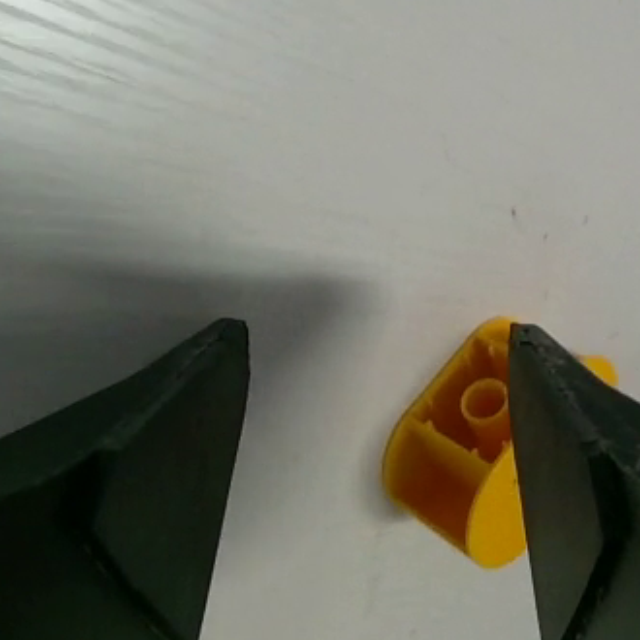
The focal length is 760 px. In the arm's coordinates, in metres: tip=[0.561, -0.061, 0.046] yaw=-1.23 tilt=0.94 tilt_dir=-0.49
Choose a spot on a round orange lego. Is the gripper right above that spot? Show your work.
Round orange lego: pixel (460, 452)
Spot straight below the gripper: (301, 307)
Offset right in the image ~ 0.033 m
Offset up in the image ~ -0.042 m
Image right, in the arm's axes = (cos(yaw), sin(yaw)) = (cos(-1.23), sin(-1.23)) = (0.334, -0.942)
Image up, in the arm's axes = (-sin(yaw), cos(yaw)) = (0.942, 0.334)
Move = offset right * image right + offset up * image up = 0.033 * (0.334, -0.942) + (-0.042) * (0.942, 0.334) = (-0.029, -0.045) m
New position = tip + move = (0.561, -0.061) + (-0.029, -0.045) = (0.532, -0.106) m
Distance to move = sqrt((-0.029)**2 + (-0.045)**2) = 0.054 m
Lined up (within 0.02 m)? 0.054 >= 0.02, so no
